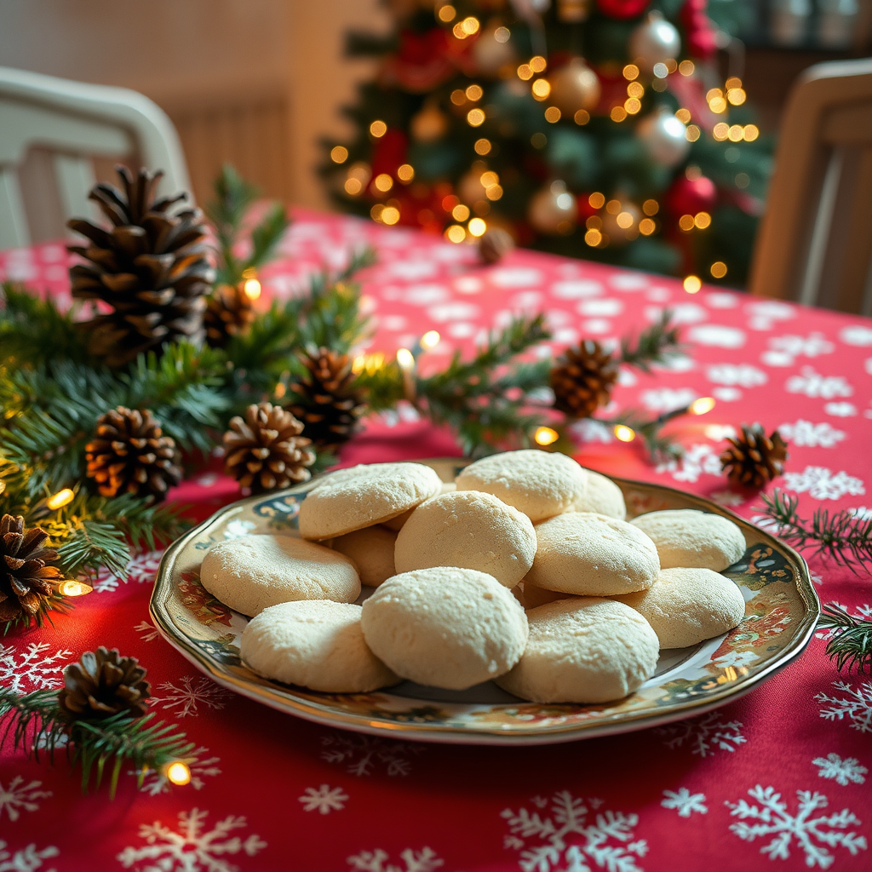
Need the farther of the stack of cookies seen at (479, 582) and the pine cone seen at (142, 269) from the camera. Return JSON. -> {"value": "pine cone"}
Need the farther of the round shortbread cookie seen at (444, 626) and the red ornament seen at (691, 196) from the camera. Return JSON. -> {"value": "red ornament"}
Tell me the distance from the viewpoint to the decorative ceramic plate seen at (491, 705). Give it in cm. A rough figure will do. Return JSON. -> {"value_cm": 49}
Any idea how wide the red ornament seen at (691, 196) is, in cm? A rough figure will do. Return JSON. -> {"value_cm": 7}
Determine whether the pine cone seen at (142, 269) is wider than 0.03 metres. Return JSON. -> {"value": true}
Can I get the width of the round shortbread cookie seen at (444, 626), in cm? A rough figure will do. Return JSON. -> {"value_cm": 6}
